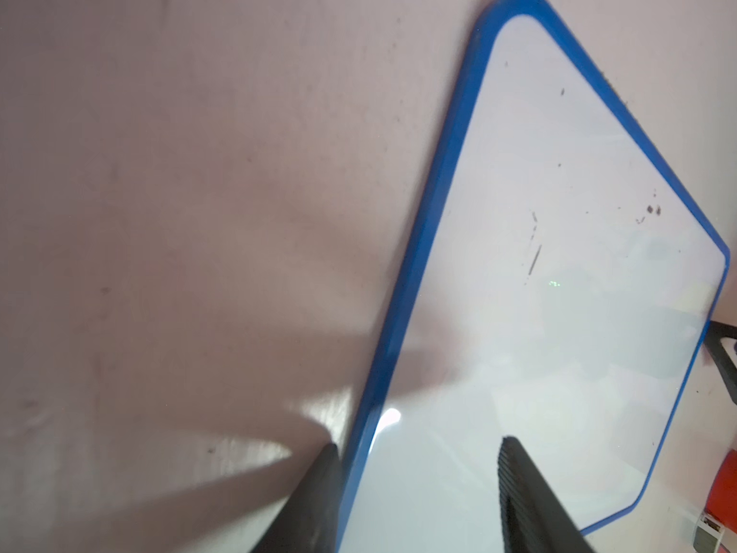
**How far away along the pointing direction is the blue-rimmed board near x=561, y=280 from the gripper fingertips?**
About 0.063 metres along the axis.

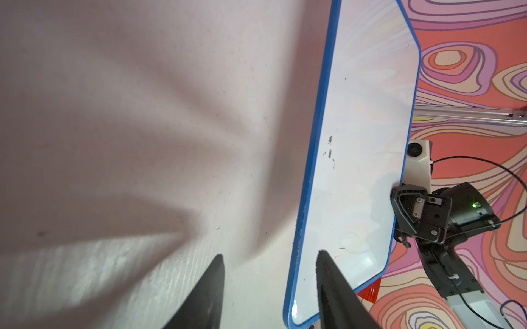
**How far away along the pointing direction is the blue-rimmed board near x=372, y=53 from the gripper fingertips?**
About 0.119 metres along the axis.

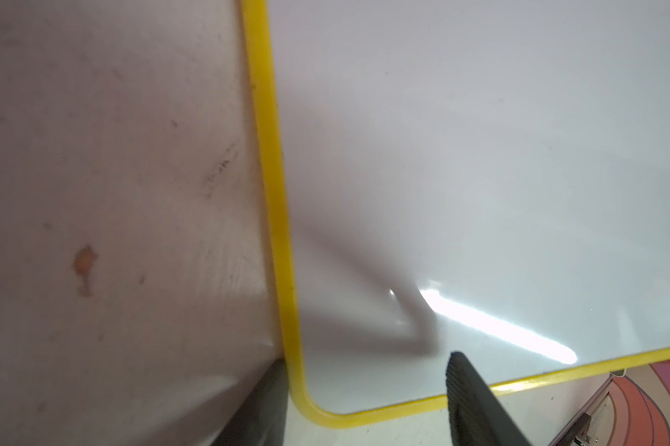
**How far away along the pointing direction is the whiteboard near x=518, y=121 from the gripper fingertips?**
About 0.027 metres along the axis.

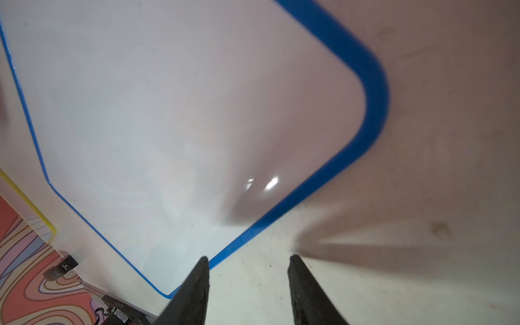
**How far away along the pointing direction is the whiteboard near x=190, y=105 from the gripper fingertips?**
About 0.028 metres along the axis.

